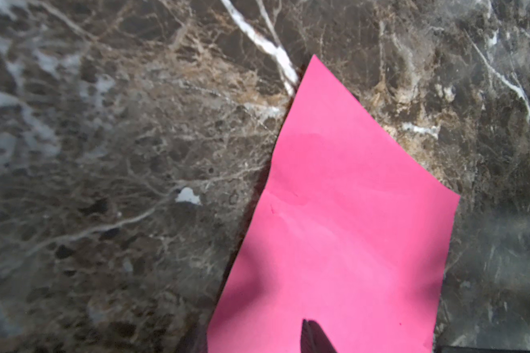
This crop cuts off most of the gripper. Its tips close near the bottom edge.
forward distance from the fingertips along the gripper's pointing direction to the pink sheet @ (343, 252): 4.4 cm
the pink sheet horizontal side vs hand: right
